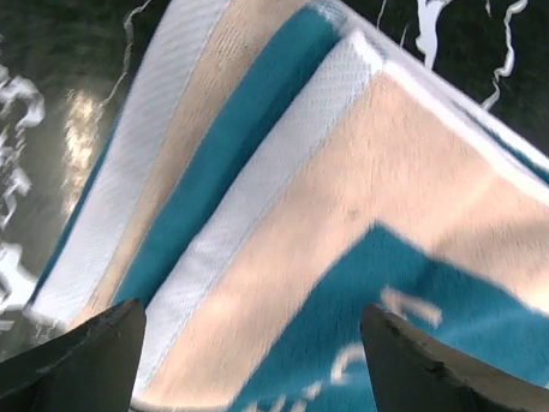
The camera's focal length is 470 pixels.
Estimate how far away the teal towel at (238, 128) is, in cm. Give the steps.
Actual size ≈ 14.1 cm
Edge pixels: (115, 300), (327, 7)
Apparent size = √((327 - 115)² + (300 - 7)²) = 362 px
Depth = focal length × actual size / apparent size = 470 × 14.1 / 362 = 18.3 cm
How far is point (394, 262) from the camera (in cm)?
19.9
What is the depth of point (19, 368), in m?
0.090
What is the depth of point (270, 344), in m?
0.201
